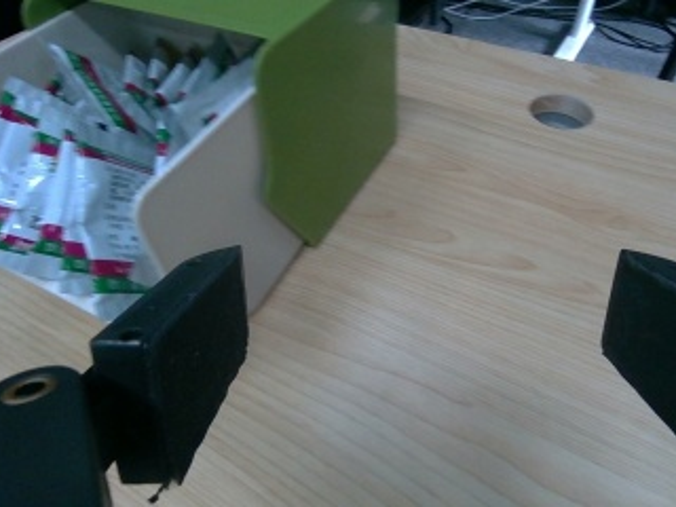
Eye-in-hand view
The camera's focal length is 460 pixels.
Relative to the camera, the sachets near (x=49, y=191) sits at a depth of 215 millimetres.
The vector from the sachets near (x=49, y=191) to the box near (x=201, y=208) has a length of 83 millimetres.
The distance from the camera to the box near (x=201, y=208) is 183 millimetres.
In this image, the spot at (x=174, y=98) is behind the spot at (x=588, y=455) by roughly 37 millimetres.
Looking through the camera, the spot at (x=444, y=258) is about 267 millimetres away.
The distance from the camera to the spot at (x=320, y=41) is 210 millimetres.
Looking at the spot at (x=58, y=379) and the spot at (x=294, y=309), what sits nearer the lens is the spot at (x=58, y=379).
